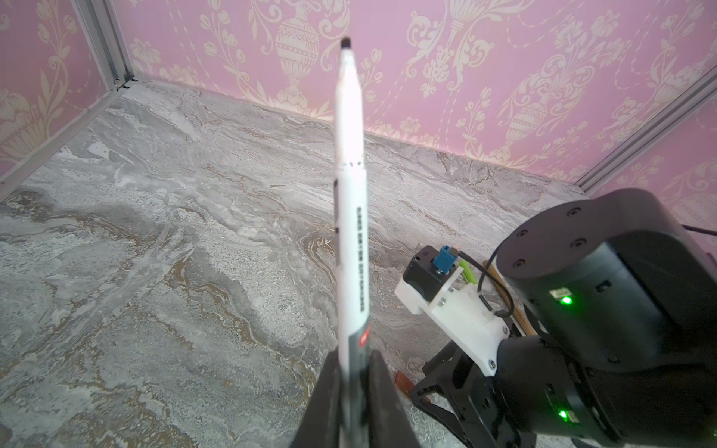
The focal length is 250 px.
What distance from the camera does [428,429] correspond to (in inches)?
10.02

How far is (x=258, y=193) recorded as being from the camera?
0.378 m

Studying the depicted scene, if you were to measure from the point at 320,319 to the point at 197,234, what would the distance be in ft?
0.593

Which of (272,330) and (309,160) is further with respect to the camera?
(309,160)

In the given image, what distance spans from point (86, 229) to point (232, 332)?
0.649 ft

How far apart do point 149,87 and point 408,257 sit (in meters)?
0.536

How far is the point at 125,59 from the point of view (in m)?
0.474

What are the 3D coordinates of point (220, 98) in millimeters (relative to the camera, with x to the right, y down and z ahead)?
(-267, -224, 495)

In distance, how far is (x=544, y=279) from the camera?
11.8 centimetres

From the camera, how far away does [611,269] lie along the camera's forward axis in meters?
0.106

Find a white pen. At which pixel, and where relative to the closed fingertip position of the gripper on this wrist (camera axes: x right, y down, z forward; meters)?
[348, 186], offset (-0.002, -0.059, -0.026)

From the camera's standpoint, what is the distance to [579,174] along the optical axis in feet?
2.457

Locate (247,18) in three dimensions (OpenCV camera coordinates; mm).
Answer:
(-194, -338, 449)

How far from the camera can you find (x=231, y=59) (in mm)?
493

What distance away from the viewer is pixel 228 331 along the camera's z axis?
257mm

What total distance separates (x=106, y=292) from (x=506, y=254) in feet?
1.157

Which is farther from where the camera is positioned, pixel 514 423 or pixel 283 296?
pixel 283 296

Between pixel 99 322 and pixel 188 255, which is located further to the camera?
pixel 188 255
